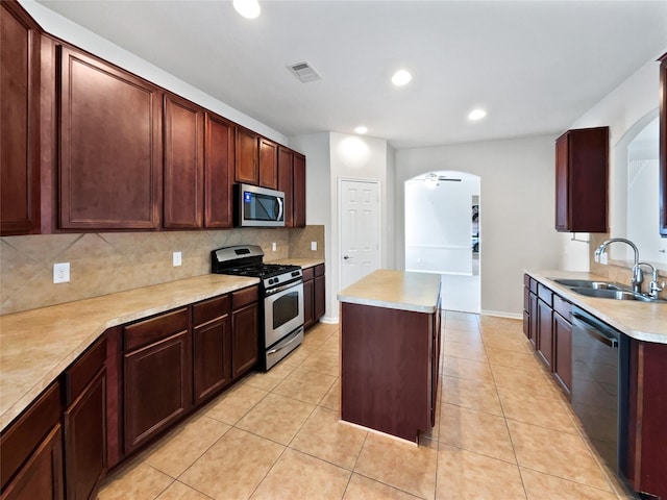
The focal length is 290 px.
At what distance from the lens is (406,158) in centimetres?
511

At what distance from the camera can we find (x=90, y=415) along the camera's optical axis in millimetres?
1375

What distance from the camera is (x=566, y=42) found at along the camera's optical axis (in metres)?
2.12

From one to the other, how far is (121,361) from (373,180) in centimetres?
376

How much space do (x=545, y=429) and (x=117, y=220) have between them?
326cm

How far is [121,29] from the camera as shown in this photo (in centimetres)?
200

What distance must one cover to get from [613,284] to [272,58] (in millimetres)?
3535

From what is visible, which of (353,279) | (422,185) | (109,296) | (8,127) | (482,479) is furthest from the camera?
(422,185)

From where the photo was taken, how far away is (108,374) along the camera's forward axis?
5.14ft

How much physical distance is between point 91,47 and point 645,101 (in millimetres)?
4330

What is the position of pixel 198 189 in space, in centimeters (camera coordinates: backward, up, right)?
(-251, 53, -117)

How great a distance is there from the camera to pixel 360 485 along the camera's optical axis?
1.60 metres

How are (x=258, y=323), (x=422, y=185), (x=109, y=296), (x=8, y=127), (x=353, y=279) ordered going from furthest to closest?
(x=422, y=185)
(x=353, y=279)
(x=258, y=323)
(x=109, y=296)
(x=8, y=127)

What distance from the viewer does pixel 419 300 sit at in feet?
6.18

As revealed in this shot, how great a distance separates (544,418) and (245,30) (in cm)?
354

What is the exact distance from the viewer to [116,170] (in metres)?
1.88

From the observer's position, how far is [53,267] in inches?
71.7

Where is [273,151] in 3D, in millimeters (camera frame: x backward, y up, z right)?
(-3564, 1211, -737)

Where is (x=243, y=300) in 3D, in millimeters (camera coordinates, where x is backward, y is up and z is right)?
(-2566, -447, -798)

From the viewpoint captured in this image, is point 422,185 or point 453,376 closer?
point 453,376

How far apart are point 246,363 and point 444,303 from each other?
12.9 feet

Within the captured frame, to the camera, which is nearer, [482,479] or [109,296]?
[482,479]
